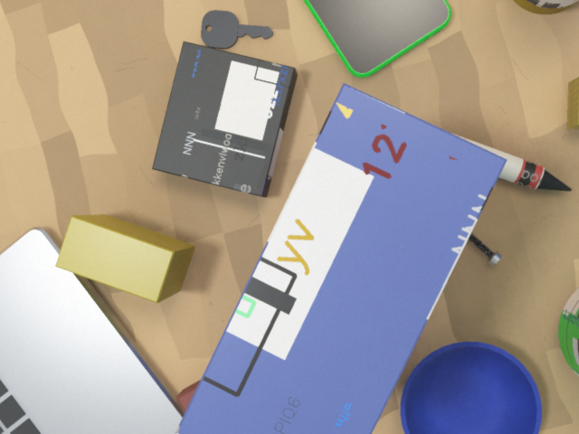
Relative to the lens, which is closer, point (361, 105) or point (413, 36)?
point (361, 105)

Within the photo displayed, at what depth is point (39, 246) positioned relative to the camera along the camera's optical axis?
18.71 inches

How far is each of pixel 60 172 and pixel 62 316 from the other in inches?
3.73

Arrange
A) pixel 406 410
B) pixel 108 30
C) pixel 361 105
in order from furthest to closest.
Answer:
pixel 108 30 → pixel 406 410 → pixel 361 105

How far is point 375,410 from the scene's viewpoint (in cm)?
26.9

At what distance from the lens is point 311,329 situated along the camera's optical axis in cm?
27.1

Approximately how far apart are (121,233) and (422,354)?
0.670 feet

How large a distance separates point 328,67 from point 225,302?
0.17m

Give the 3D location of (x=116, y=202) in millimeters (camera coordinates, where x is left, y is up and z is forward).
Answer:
(114, 9, 483)

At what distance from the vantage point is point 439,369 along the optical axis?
463 mm

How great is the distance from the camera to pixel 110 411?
47.3cm

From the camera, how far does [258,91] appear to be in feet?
1.47

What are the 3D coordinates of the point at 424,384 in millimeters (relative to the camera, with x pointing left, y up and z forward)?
(-85, -106, 462)

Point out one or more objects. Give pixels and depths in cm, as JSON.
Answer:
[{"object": "key", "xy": [228, 30], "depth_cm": 47.3}, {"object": "bolt", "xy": [486, 250], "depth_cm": 45.9}, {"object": "box", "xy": [225, 118], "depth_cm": 45.0}]

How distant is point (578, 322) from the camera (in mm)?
424

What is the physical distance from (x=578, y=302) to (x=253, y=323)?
0.821 ft

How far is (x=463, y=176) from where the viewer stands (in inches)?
10.46
